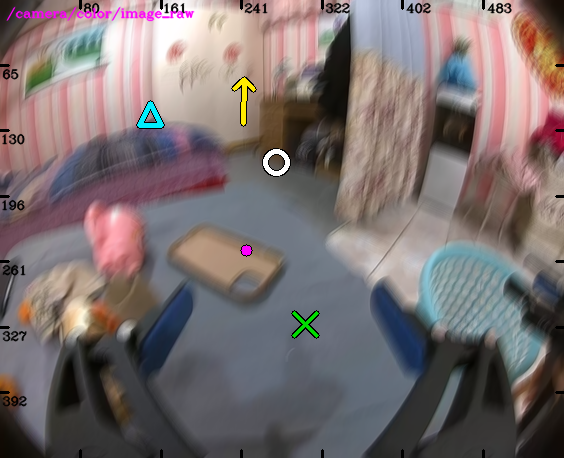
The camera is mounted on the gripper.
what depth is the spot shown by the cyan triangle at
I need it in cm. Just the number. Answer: 213
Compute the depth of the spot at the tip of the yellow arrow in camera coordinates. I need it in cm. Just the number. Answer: 241
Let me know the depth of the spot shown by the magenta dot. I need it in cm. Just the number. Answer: 27
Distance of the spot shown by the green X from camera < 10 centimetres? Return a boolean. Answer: False
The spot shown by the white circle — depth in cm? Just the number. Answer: 234
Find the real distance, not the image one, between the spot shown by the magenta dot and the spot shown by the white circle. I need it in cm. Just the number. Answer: 218
